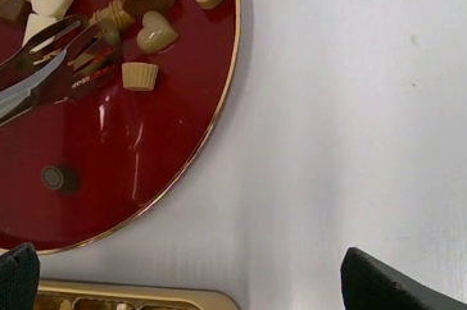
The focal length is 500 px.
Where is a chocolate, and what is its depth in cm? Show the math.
Pixel: (155, 33)
Edge pixels: (142, 19), (165, 47)
Size in pixels = sqrt((165 - 142)**2 + (47 - 19)**2) = 36 px
True size ~ 2.6 cm
Depth = focal length * true size / size in pixels = 500 * 2.6 / 36 = 36.1 cm
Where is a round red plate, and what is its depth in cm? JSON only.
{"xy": [169, 135], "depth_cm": 34.5}
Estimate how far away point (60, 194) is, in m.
0.370
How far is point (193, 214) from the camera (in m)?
0.336
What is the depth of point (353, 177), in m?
0.304
